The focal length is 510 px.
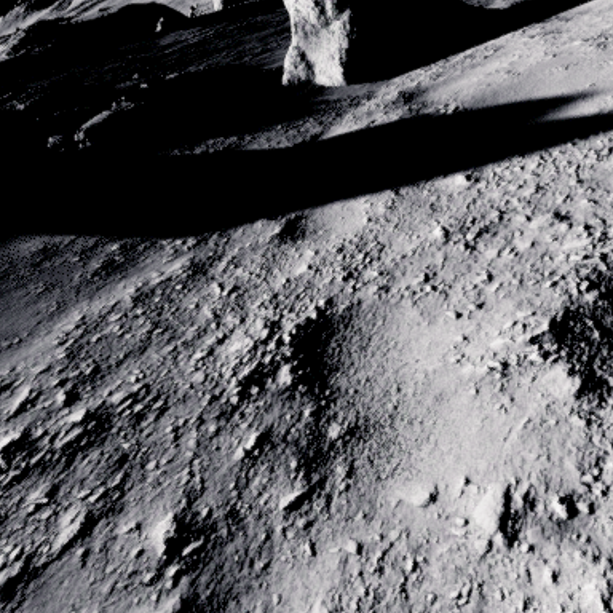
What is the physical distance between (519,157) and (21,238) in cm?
410

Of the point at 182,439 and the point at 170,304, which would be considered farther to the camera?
the point at 170,304

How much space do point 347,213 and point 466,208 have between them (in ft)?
2.58

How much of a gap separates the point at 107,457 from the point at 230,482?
0.57 m

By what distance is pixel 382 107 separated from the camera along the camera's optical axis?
5315 mm

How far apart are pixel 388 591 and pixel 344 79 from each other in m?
7.20

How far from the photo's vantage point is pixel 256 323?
2.47 metres

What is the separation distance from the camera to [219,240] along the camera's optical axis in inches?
142

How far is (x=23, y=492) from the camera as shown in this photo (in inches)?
74.4

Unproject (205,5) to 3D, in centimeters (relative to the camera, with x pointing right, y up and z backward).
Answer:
(-1559, 4636, -7817)

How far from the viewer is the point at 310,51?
7.61 m

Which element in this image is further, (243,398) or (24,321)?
(24,321)

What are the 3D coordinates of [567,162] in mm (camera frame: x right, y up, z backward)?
(1335, 740, -2604)

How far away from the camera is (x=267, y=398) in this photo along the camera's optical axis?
1.97 metres

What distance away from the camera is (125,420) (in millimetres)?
2112

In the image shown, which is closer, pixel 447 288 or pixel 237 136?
pixel 447 288

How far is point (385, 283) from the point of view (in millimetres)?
2321

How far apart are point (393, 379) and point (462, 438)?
36 centimetres

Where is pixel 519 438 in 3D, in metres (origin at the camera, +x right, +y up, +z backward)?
(0.59, -0.36, -1.41)

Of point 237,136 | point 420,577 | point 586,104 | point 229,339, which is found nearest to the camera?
point 420,577

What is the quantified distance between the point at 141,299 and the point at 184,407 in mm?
1240

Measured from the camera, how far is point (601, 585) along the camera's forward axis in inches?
40.7

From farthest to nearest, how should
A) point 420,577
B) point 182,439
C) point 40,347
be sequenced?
point 40,347
point 182,439
point 420,577
